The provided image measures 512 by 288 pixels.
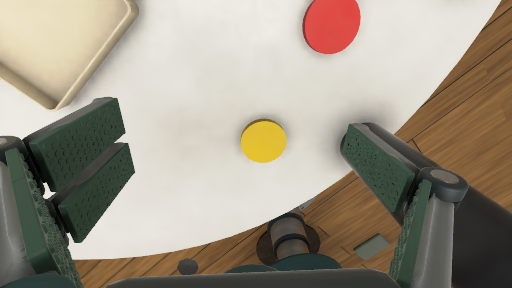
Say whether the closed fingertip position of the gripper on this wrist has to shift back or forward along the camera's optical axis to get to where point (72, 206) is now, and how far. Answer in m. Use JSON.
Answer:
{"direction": "back", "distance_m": 0.061}

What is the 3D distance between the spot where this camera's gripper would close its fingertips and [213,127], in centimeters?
17.7

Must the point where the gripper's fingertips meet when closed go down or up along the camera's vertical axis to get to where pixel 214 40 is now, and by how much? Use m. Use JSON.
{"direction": "up", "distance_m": 0.127}

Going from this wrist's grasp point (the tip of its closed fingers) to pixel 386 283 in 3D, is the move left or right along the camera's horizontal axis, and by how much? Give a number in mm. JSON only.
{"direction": "right", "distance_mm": 25}

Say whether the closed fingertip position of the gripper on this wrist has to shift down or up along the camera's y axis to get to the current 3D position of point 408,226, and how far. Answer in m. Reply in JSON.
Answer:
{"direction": "down", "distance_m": 0.035}

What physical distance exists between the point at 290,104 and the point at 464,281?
0.254 meters

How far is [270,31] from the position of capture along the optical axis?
0.293 m

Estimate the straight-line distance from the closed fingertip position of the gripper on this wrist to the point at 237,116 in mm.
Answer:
169

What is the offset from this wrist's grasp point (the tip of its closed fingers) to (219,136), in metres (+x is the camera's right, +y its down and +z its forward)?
(-0.044, -0.007, 0.176)

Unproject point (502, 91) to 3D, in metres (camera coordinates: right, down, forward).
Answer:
(1.276, -0.272, 1.193)

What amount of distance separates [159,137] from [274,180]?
7.76 inches

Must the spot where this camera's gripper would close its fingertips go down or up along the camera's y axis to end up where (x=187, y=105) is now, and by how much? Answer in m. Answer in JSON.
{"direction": "up", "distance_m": 0.050}

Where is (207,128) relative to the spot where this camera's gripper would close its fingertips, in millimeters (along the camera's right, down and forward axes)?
(-60, -19, 168)

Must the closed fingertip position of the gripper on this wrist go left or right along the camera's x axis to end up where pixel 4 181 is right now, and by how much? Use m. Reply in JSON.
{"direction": "left", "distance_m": 0.067}

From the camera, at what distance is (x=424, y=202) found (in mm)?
97

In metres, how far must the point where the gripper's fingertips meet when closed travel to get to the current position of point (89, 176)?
0.097

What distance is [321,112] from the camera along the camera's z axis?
1.141 feet

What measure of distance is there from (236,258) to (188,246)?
4.187ft

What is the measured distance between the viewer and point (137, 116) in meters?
0.327

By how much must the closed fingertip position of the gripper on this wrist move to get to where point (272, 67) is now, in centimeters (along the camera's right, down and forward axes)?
(3.4, -9.9, 13.7)
